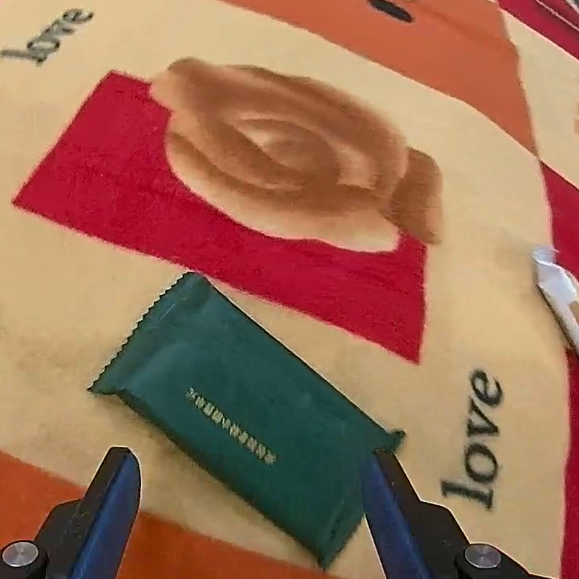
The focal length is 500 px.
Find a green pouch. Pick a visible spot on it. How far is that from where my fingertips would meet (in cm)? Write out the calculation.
Where the fingertips would meet: at (249, 472), depth ≈ 13.1 cm
Green pouch: at (196, 366), depth ≈ 14.6 cm
Ahead = object depth − fingertip depth = 14.6 − 13.1 = 1.5 cm
Right of the fingertips ≈ -1.6 cm
Down from the fingertips ≈ -2.8 cm
Straight-line distance = √(ahead² + right² + down²) = √(1.5² + (-1.6)² + (-2.8)²) = 3.6 cm
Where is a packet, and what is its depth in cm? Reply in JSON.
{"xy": [561, 291], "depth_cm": 19.6}
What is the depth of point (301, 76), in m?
0.224
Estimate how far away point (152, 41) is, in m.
0.211
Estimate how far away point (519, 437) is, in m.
0.176
